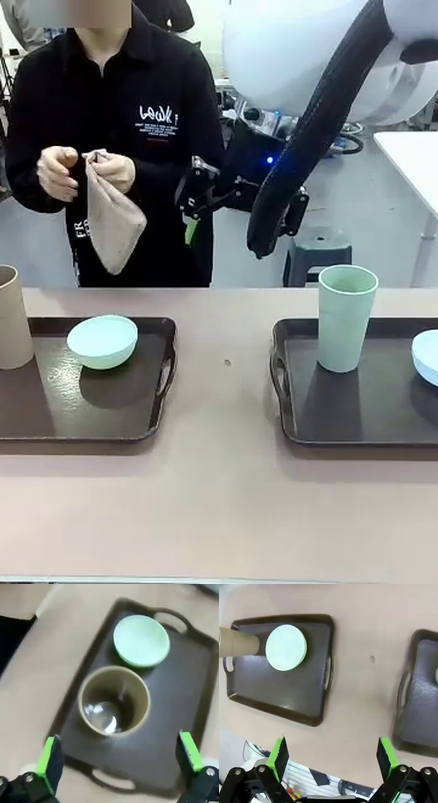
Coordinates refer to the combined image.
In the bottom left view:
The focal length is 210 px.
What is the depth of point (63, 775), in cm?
35.1
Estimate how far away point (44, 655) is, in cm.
41.7
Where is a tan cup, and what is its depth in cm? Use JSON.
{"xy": [115, 705], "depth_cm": 40.9}
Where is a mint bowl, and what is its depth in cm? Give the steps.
Location: (141, 640)
Opposite edges: (120, 620), (161, 661)
Span in pixels = √((161 − 120)² + (661 − 620)²) = 58 px
Actual span ≈ 11.8 cm
Depth = focal length × actual span ÷ span in pixels = 210 × 11.8 ÷ 58 = 42.7 cm
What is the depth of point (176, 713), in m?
0.43
